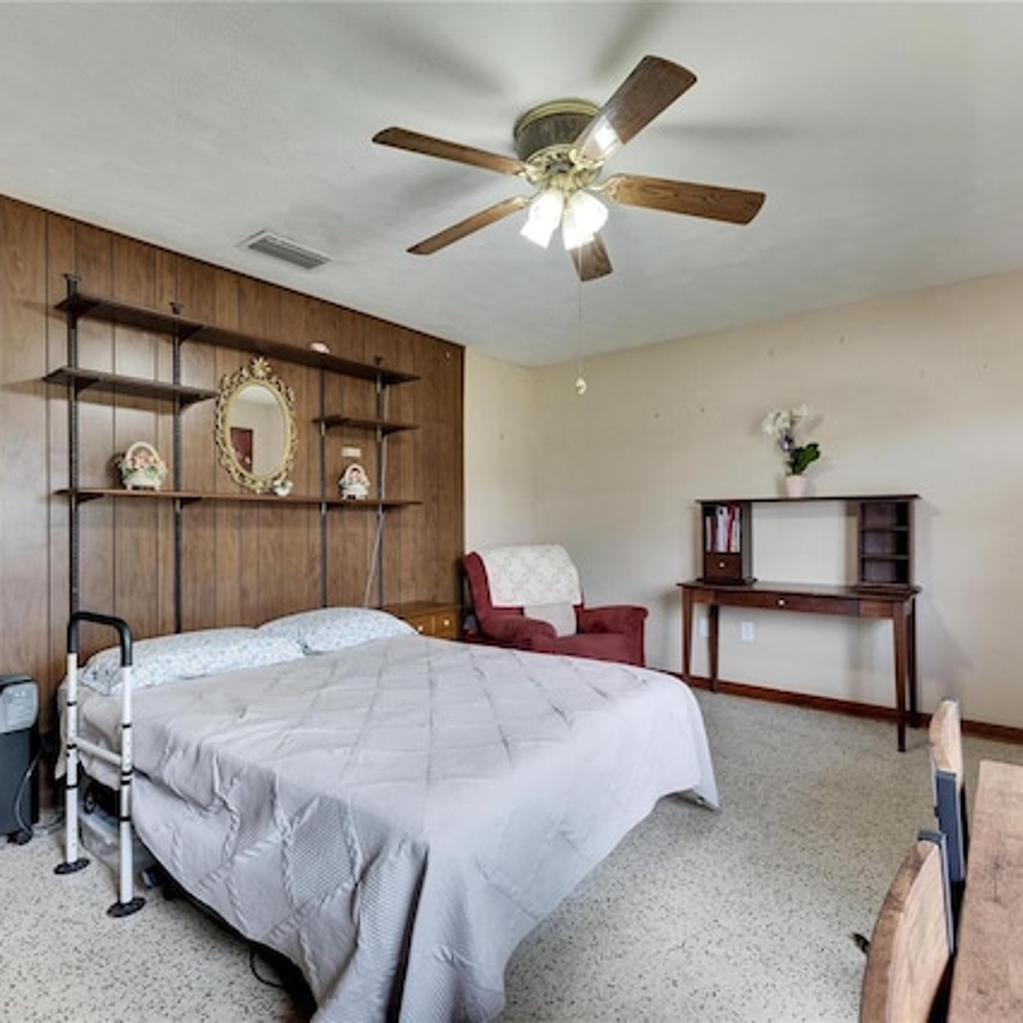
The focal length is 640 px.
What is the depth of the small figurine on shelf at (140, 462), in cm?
284.0
